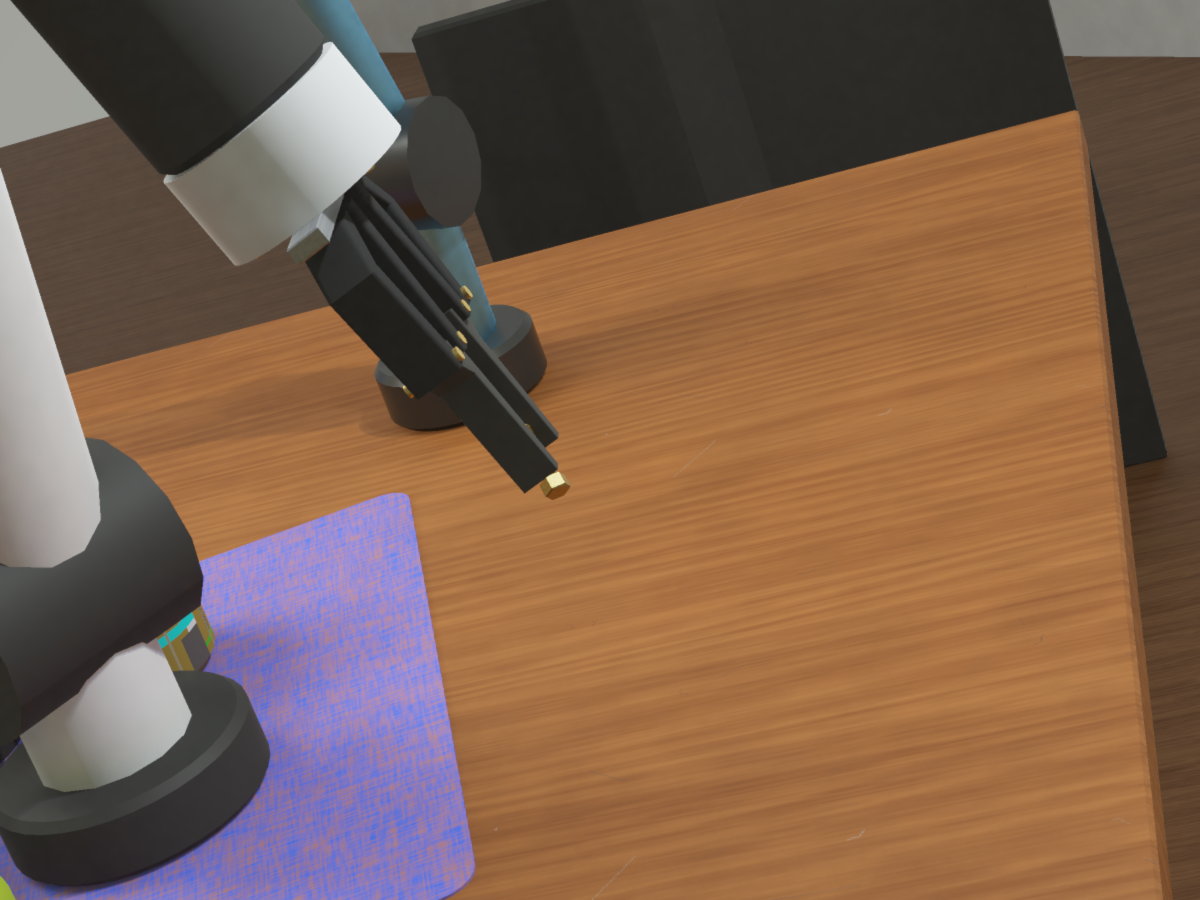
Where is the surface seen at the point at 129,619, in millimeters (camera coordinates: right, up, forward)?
(-202, -73, 1120)

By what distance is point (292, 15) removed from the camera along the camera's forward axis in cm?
77.3

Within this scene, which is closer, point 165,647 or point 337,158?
point 337,158

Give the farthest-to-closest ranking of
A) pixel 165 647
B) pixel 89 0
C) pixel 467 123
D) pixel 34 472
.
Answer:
pixel 467 123 > pixel 165 647 > pixel 34 472 > pixel 89 0

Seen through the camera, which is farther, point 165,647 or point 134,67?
point 165,647

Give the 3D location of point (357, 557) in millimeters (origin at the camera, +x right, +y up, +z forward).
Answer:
(-126, -56, 1355)

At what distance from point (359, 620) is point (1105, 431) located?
37.3 centimetres

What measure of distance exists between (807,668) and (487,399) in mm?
344

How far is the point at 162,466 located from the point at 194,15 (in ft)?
2.754

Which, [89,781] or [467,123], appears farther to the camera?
[467,123]

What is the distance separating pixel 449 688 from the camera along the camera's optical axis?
1196 millimetres

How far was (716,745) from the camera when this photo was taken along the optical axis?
107.6 cm

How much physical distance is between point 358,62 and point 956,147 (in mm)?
415

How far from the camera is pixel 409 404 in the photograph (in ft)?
4.828

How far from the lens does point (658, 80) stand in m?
2.696

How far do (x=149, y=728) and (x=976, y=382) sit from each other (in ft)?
1.467

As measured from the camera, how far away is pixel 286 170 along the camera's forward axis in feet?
2.509

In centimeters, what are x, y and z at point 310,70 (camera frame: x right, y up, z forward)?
(-8.5, 11.2, 77.0)

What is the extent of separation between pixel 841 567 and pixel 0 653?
14.65 inches

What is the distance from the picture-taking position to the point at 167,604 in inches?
44.69

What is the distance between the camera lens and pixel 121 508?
1120mm

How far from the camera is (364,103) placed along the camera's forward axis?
78.1 centimetres

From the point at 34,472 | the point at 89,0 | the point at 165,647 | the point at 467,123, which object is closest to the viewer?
the point at 89,0
